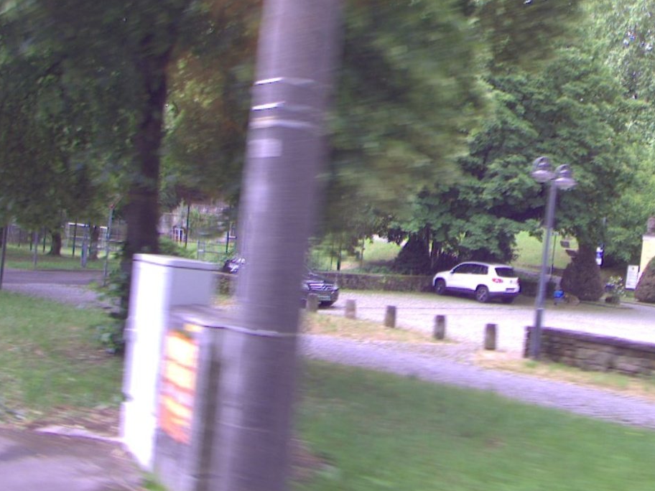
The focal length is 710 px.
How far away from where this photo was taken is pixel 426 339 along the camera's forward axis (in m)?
15.3

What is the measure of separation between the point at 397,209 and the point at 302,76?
2849 mm

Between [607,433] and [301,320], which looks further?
[607,433]

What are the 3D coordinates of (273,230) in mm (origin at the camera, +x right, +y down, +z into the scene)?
(-233, -64, 3409)

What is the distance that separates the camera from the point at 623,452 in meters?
5.74

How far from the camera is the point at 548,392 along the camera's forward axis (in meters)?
9.86

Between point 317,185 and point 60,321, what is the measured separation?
1095 cm

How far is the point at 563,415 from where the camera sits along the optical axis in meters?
7.55

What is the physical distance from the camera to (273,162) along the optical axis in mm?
3414

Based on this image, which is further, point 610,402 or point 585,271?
point 585,271

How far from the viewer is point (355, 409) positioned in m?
6.61

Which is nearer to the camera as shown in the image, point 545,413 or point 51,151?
point 545,413

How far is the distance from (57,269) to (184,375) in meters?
28.4

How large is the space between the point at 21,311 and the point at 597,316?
850 inches

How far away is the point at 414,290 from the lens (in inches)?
1263

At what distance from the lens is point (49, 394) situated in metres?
6.57

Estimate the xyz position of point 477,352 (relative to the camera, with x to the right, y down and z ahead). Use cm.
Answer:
(302, 207, 1389)

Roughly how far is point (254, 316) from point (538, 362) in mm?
10391

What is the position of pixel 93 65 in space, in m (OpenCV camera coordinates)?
(-1.98, -1.49, 6.78)

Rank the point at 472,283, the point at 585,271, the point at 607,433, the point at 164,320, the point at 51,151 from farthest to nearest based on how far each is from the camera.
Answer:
the point at 585,271 > the point at 472,283 > the point at 51,151 > the point at 607,433 > the point at 164,320

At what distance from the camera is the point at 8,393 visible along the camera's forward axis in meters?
6.60

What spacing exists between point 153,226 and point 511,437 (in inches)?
194

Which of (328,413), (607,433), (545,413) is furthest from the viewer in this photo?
(545,413)
